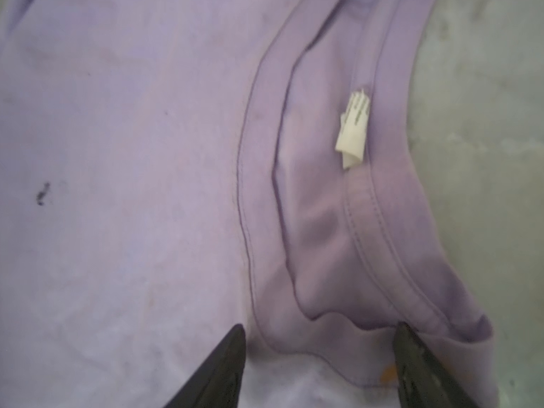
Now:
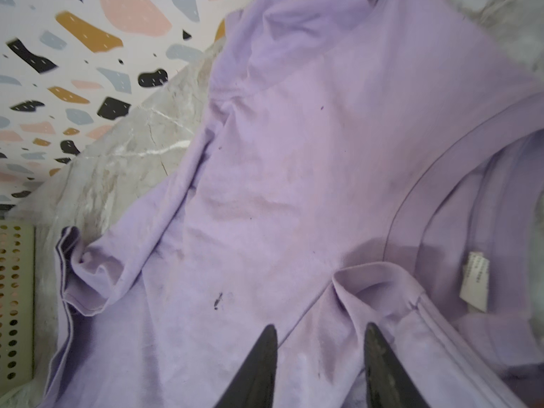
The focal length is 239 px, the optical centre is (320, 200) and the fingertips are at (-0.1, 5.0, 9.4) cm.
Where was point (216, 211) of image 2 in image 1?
[45, 62]
